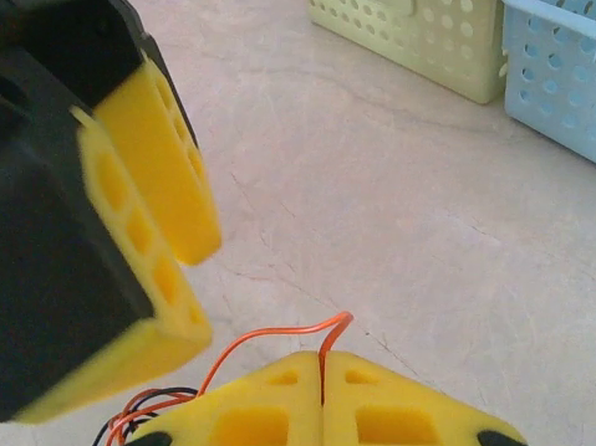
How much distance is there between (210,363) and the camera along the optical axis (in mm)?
237

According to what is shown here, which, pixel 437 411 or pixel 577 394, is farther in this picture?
pixel 577 394

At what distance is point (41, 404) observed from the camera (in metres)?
0.089

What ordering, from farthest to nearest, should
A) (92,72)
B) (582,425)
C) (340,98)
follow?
(340,98) → (582,425) → (92,72)

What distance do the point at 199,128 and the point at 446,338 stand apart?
22.7cm

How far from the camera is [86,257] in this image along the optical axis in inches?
2.99

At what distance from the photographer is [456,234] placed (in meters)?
0.252

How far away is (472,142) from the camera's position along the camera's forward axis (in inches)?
11.37

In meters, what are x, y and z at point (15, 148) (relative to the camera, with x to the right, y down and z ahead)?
(-0.040, -0.011, 0.069)

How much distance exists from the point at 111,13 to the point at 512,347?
198 mm

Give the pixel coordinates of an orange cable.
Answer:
(278, 333)

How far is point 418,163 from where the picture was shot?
0.945 feet

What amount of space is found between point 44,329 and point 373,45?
33.0 centimetres

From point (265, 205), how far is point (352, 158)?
62mm

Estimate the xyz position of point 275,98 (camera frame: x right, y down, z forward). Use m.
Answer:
(-0.016, -0.092, 0.358)

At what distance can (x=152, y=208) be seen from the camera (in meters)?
0.152

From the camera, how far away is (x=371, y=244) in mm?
259

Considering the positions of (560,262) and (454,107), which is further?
(454,107)
